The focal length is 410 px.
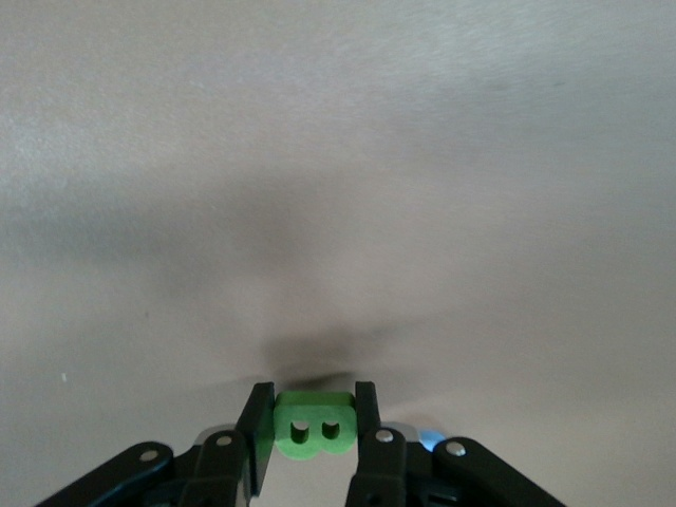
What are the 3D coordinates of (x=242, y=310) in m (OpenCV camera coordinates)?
(-0.038, 0.021, 0.156)

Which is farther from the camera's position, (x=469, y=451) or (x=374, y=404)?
(x=374, y=404)

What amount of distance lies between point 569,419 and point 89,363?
207mm

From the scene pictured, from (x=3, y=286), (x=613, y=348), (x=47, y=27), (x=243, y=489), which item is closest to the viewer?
(x=243, y=489)

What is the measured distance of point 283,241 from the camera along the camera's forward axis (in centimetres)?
15.1

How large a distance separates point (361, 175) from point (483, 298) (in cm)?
7.0

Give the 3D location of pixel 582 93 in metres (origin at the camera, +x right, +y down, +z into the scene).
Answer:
(0.087, -0.058, 0.146)

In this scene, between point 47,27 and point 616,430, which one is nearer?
point 47,27

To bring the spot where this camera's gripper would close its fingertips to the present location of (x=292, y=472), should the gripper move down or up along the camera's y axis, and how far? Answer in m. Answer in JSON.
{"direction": "down", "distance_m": 0.036}

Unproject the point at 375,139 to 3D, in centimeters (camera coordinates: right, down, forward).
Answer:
(1.2, -4.1, 14.4)

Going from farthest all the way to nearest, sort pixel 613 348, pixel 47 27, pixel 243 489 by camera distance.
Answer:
pixel 613 348, pixel 47 27, pixel 243 489

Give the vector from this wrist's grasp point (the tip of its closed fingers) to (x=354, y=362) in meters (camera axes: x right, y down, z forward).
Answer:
(0.016, -0.016, 0.003)

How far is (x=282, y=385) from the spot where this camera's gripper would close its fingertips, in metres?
0.015

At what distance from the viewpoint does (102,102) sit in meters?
0.133

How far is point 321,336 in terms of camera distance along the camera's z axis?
0.163 meters

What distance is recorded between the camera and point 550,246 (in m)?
0.161

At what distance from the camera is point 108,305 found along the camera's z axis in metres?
0.151

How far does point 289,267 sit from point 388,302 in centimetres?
4.1

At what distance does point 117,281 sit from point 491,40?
0.157m

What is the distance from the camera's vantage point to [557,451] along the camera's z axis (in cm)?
19.0

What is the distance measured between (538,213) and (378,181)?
0.064m

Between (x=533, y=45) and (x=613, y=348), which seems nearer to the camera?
(x=533, y=45)

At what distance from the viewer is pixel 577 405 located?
18.4 centimetres

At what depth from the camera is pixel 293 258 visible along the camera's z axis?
0.153 meters

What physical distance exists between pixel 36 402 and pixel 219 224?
4.07 inches

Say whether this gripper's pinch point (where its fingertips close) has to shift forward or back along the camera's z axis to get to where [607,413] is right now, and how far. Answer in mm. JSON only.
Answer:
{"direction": "forward", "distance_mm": 23}

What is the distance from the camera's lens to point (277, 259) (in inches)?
6.00
